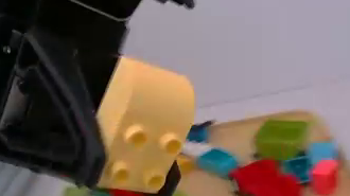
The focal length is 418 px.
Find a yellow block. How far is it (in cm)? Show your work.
Location: (149, 105)
Opposite edges: (120, 188), (162, 69)
Apparent size = sqrt((162 - 120)^2 + (188 - 69)^2) = 126 px
Actual size: about 4.9 cm
Depth = focal length * actual size / apparent size = 418 * 4.9 / 126 = 16.3 cm
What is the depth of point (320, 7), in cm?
71.5
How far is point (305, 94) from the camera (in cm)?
76.2
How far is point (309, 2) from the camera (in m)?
0.711
